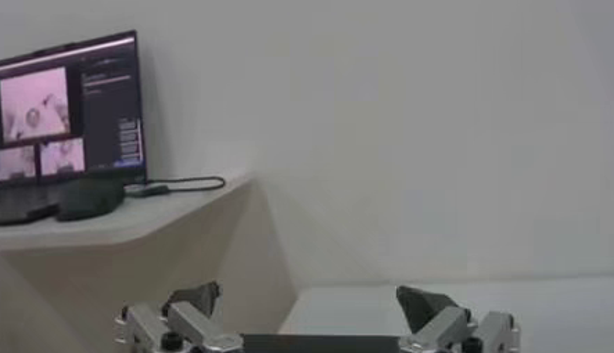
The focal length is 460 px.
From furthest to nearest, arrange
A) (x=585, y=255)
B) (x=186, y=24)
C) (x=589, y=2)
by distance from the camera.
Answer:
(x=186, y=24), (x=585, y=255), (x=589, y=2)

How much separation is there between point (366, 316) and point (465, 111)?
1.069 ft

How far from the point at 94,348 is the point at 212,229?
0.38 metres

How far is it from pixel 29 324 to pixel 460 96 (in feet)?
3.10

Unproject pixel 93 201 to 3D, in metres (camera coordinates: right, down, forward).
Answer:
(-0.236, 0.028, 0.495)

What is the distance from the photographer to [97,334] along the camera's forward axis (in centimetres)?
88.9

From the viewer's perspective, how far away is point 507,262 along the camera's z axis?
27.04 inches

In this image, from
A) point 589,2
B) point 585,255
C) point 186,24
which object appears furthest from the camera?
point 186,24

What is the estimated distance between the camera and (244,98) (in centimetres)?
74.4

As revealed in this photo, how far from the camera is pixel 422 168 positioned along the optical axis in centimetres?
69.6

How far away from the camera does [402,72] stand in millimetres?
682

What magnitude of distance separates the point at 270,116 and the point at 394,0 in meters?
0.26

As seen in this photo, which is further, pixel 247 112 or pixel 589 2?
pixel 247 112

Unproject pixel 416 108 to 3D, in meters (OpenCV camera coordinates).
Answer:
(0.162, -0.101, 0.686)

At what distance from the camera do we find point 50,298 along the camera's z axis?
2.955 feet

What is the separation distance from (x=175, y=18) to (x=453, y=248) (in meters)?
0.58

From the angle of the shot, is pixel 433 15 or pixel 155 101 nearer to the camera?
pixel 433 15

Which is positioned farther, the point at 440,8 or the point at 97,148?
the point at 97,148

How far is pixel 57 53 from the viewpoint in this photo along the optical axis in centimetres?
78.3

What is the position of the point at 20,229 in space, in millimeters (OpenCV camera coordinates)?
(-315, 58, 486)

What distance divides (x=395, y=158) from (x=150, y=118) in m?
0.42

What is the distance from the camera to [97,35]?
0.79 meters

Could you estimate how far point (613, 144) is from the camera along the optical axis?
0.64m
